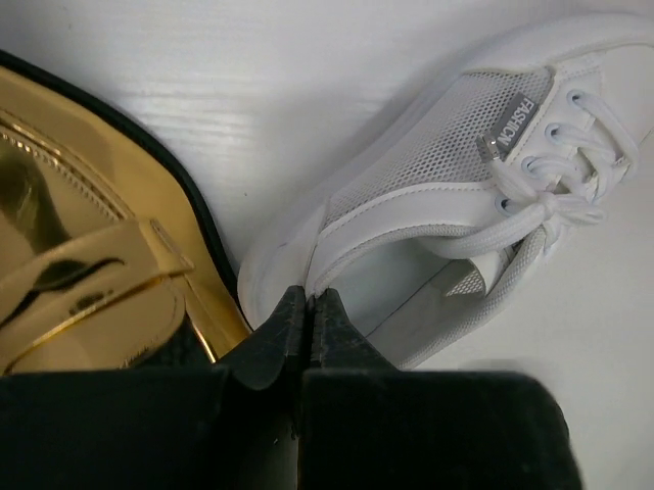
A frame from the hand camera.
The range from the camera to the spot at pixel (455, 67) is 6.5in.
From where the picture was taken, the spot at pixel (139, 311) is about 6.1in away.
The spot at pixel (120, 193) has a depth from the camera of 6.6in.
